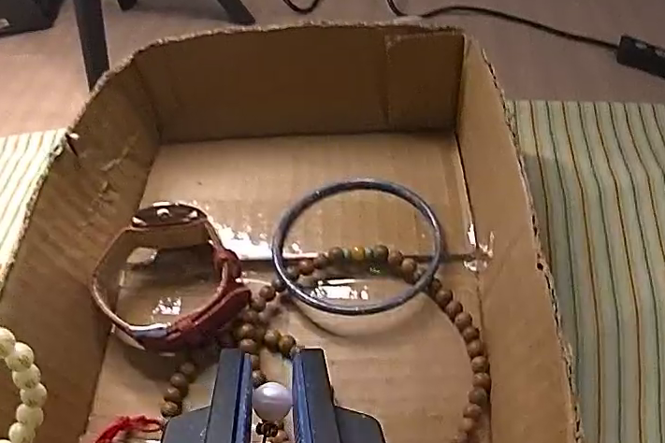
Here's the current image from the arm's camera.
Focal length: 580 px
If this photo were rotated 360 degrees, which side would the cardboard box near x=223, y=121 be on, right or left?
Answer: left
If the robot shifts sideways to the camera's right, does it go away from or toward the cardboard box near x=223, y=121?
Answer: away from
